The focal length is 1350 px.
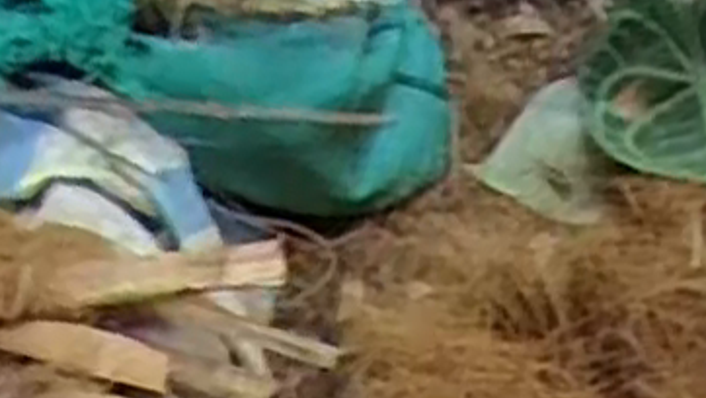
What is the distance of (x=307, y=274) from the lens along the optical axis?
852 mm

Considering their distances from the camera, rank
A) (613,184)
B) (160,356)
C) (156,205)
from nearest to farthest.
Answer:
(160,356)
(156,205)
(613,184)

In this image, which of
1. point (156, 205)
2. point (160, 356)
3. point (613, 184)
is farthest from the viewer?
point (613, 184)

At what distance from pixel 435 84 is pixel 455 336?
0.261 meters

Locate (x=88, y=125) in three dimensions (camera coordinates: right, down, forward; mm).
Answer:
(-148, -41, 754)

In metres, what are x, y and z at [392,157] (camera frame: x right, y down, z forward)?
(0.026, -0.027, 0.879)

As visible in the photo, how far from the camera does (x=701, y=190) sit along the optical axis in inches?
35.11

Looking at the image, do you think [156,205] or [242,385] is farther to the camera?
[156,205]

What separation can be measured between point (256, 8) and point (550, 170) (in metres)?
0.274

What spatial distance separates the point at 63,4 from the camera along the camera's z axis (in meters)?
0.721

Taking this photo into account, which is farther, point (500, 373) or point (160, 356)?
point (500, 373)

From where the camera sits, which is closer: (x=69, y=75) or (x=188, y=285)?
(x=188, y=285)

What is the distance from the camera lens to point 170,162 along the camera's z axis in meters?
0.754

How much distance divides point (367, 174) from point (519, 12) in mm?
338

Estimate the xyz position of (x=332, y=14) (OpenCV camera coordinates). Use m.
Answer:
(-0.012, -0.108, 0.794)

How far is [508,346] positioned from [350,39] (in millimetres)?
208

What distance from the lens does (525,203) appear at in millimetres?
961

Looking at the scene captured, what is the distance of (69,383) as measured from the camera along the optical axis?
651 millimetres

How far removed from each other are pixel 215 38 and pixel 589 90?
0.348 metres

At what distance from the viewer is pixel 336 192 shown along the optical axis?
0.909 meters

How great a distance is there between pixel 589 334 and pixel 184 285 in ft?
0.878

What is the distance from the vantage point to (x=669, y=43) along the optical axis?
0.965 m

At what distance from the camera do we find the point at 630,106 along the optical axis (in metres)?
0.993
